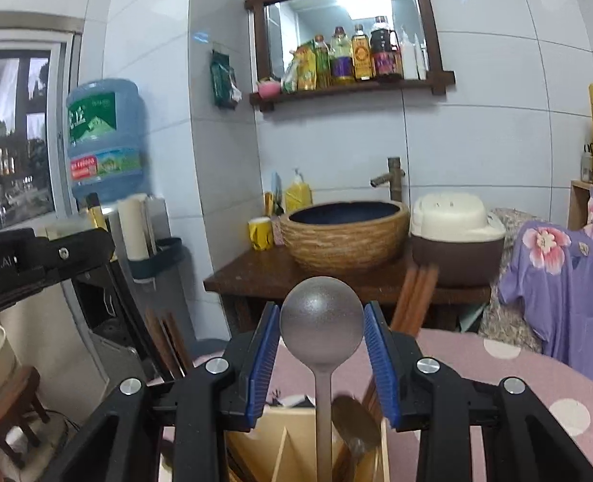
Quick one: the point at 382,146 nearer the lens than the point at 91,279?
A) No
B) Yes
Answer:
A
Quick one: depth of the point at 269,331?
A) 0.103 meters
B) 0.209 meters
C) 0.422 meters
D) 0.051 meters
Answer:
A
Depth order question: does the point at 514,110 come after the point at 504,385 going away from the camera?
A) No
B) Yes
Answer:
B
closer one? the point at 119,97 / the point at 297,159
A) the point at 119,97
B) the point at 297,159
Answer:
A
